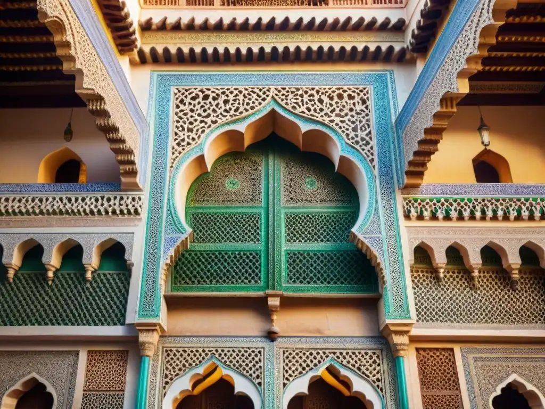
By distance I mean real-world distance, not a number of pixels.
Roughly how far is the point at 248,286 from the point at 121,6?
2.79 metres

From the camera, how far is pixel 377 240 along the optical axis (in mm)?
5223

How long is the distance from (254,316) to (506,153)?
10.2 ft

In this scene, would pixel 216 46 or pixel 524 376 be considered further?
pixel 216 46

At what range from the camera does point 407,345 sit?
498cm

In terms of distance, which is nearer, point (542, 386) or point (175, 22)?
point (542, 386)

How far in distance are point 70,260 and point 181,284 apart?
1027mm

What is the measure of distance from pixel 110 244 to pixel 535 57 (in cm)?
457

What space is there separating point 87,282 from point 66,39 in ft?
7.09

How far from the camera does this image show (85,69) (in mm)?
4344

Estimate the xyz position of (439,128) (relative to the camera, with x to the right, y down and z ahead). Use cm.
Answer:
(139, -63, 489)

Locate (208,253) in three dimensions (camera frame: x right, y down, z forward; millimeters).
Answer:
(-600, 456, 5492)

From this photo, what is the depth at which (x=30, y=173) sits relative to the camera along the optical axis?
231 inches

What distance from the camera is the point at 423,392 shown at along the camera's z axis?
489 centimetres

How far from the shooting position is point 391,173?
5520mm

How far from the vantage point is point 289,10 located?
6.02 meters

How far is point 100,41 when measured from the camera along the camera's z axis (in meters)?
4.71

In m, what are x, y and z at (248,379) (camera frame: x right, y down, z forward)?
(-0.20, 1.49, 5.00)

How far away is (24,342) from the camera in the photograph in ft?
16.6

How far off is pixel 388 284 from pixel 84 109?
3.58 metres
